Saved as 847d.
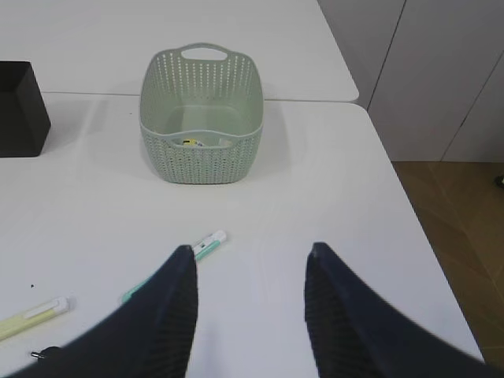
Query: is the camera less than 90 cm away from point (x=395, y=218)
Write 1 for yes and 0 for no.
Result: 1
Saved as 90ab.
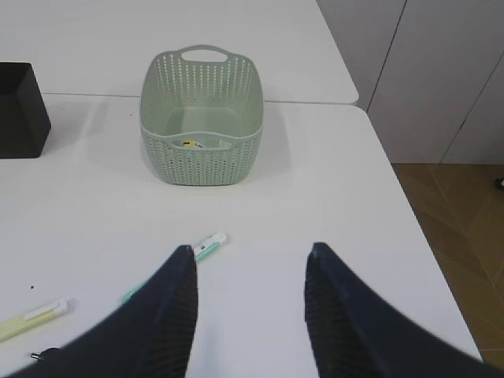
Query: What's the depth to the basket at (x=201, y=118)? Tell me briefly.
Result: 61.4 cm from the camera.
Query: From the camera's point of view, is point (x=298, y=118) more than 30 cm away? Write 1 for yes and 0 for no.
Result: 1
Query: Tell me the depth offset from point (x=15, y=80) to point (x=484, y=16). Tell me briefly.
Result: 70.4 cm behind.
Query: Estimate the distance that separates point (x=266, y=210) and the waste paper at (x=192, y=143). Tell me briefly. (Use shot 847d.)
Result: Looks like 12.6 cm.
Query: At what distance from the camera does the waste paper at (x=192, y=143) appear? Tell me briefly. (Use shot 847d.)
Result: Estimated at 43.6 cm.
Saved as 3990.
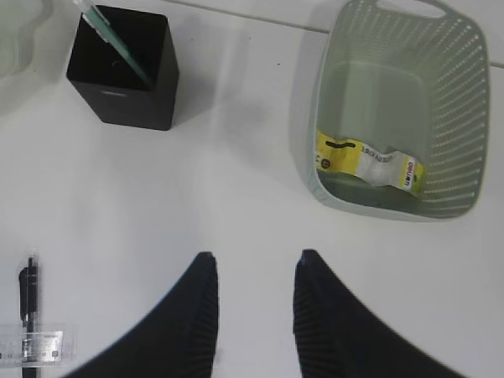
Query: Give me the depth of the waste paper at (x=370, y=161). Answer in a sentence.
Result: The waste paper at (x=370, y=161) sits about 43.6 cm away.
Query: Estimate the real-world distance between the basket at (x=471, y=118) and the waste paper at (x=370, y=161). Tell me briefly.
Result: 10.2 cm or so.
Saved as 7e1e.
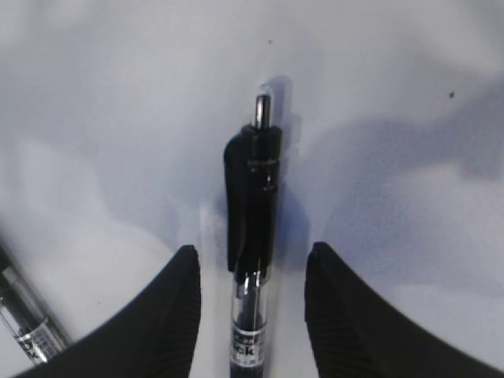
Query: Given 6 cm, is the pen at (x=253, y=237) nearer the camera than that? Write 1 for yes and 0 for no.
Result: 0
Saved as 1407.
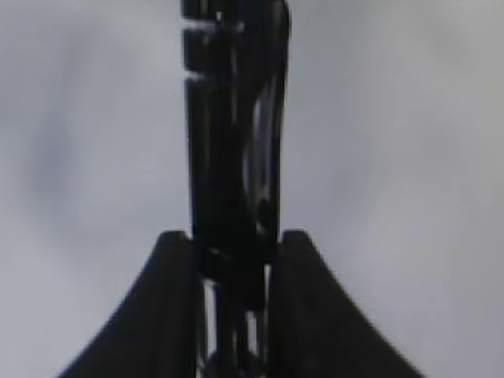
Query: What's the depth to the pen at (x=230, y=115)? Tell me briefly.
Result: Close to 9.8 cm.
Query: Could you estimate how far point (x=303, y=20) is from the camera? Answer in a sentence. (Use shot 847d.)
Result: Its depth is about 90.4 cm.
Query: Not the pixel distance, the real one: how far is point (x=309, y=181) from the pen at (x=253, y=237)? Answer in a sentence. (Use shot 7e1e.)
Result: My estimate is 2.3 cm.
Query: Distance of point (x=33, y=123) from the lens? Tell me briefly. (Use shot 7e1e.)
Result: About 11.7 cm from the camera.
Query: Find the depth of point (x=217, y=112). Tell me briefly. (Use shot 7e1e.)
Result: Roughly 11.0 cm.
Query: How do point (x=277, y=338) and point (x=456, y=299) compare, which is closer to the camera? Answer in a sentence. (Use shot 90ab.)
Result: It's point (x=277, y=338).
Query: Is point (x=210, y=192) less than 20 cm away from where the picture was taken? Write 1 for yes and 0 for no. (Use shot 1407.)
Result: 1
